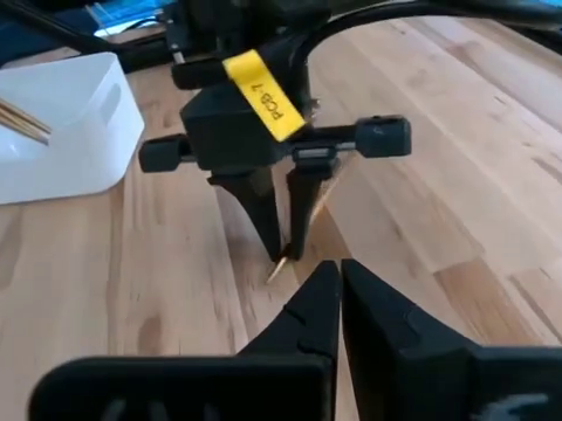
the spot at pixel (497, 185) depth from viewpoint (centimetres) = 30
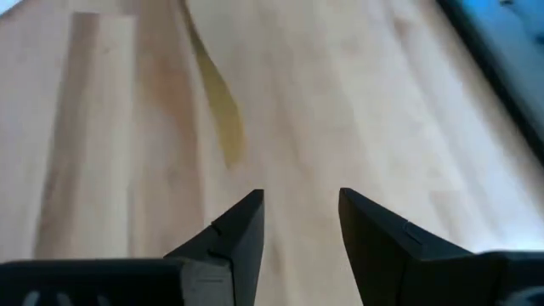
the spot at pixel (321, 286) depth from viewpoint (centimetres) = 17
